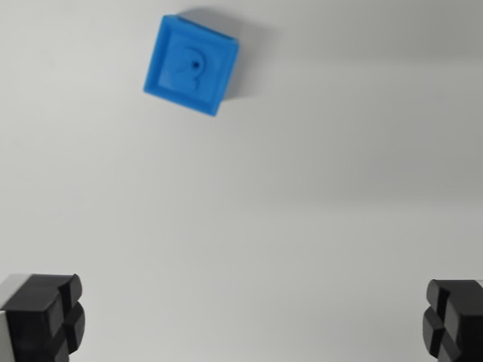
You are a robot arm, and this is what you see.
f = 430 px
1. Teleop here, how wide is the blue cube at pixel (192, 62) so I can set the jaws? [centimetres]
5.3 cm
